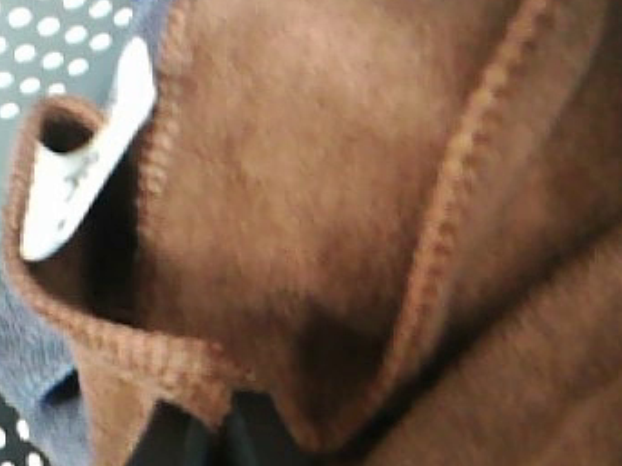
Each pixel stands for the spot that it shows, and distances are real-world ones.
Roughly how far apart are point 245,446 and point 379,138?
0.181ft

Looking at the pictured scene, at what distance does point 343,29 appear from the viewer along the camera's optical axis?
13.8 cm

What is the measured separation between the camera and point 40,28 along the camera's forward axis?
0.748 ft

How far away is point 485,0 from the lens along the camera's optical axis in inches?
5.35

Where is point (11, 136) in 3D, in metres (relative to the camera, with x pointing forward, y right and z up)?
(0.255, -0.088, 0.028)

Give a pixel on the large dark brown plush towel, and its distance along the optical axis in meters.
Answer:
[358,191], 0.136 meters

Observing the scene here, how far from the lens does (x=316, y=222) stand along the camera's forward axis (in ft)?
0.446

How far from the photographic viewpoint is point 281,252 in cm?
13.5

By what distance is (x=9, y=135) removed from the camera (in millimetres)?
254

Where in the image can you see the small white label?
[87, 155]

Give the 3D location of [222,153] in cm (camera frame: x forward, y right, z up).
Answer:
(13.8, -1.4, 1.2)

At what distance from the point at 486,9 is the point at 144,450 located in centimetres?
8.1

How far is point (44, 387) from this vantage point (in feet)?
0.689

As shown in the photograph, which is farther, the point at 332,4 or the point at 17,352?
the point at 17,352

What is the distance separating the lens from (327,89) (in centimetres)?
13.8

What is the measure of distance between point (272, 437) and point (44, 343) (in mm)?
130

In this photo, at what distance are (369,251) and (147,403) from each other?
4.0cm

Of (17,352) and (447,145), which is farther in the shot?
(17,352)
